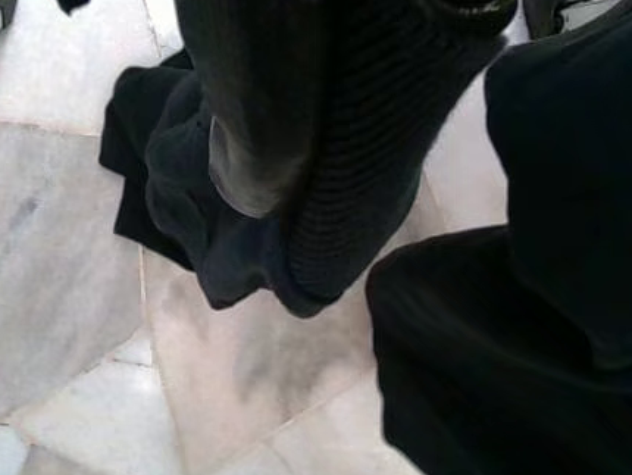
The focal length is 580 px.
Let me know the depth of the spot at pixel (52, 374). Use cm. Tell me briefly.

Roughly 63.1 cm from the viewpoint.

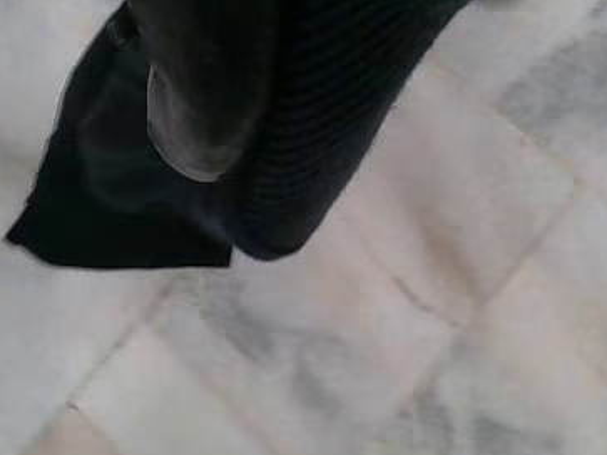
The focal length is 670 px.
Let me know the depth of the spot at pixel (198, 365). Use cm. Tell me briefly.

Roughly 69.0 cm from the viewpoint.

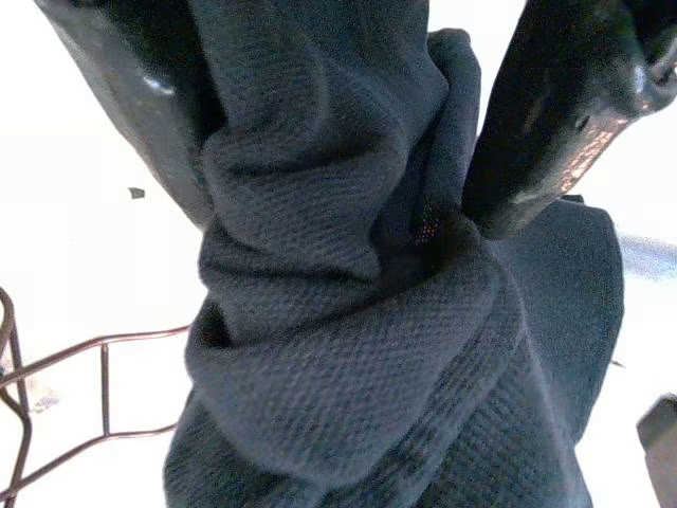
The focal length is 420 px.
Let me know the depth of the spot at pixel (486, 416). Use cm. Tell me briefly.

Roughly 6.3 cm from the viewpoint.

